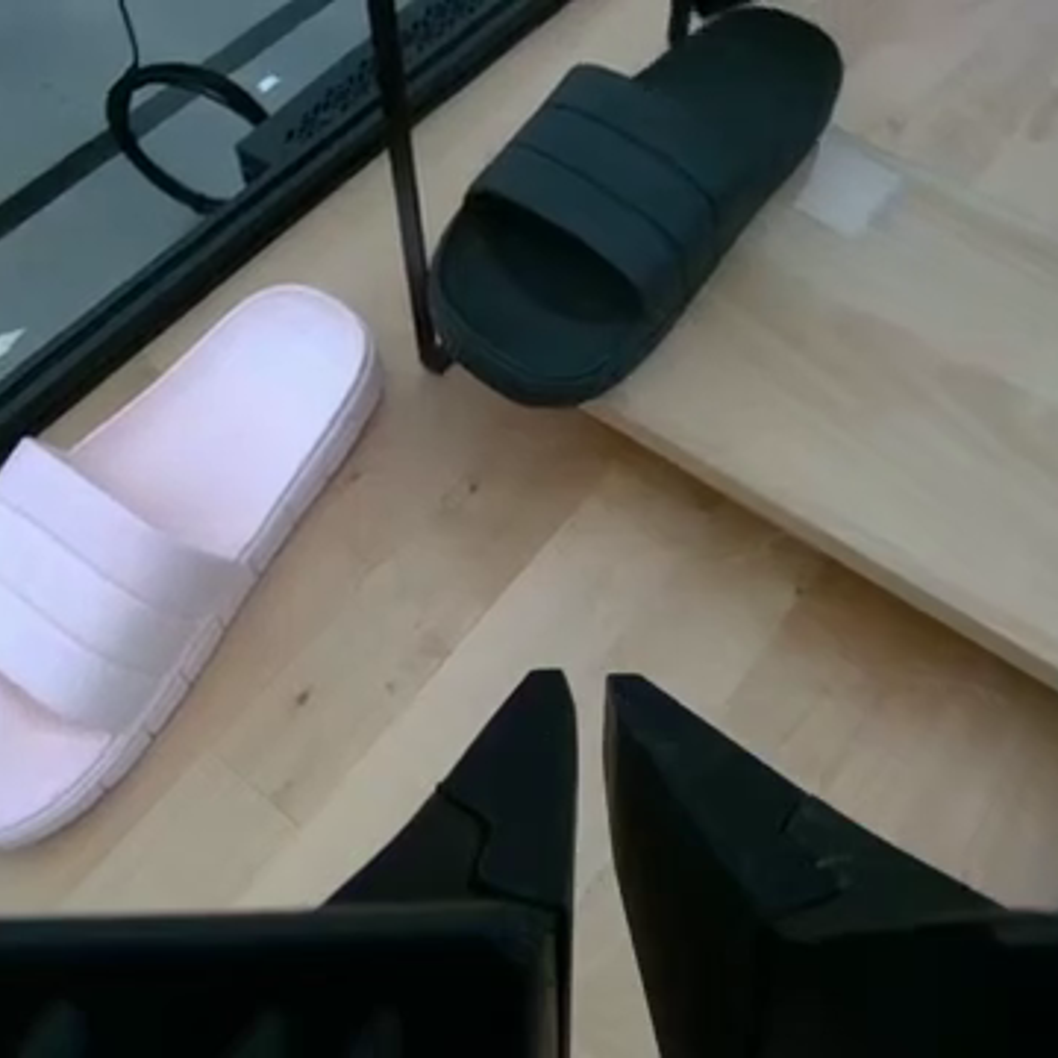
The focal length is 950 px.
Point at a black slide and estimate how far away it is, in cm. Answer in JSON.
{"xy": [636, 192], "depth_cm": 34.8}
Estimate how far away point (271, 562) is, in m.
0.39
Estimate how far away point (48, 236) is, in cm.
163.6
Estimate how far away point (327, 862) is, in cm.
33.1
